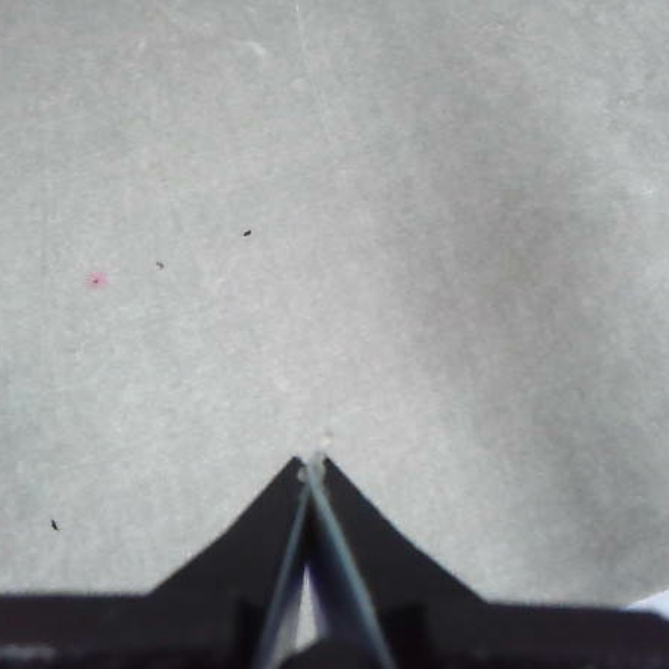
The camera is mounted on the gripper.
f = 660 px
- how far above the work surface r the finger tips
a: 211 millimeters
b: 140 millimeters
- a
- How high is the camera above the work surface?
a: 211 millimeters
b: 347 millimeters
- b
